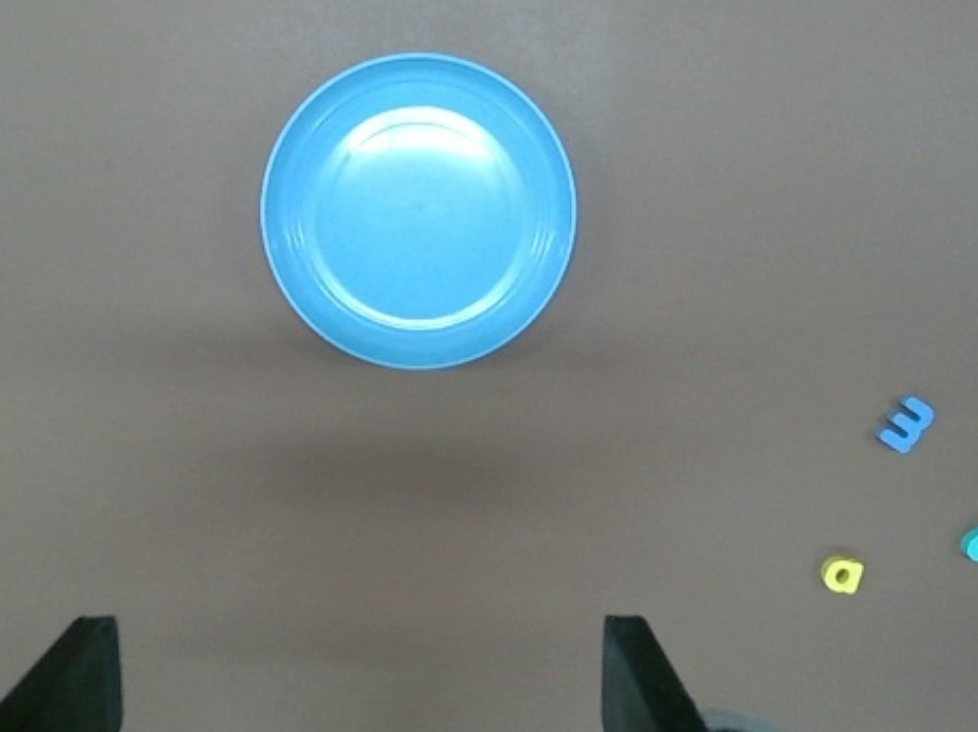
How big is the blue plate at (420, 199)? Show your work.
Physical size ~ 19.7 cm
Opposite edges: (308, 322), (531, 99)
Apparent size = sqrt((531 - 308)**2 + (322 - 99)**2) = 315 px
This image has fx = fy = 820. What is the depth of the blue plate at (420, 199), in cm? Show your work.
Distance = focal length * physical size / apparent size = 820 * 19.7 / 315 = 51.3 cm
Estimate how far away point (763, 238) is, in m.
0.540
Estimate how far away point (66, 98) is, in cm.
52.3
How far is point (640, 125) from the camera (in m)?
0.527
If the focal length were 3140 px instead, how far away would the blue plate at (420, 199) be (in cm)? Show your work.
Distance = focal length * physical size / apparent size = 3140 * 19.7 / 315 = 196.4 cm
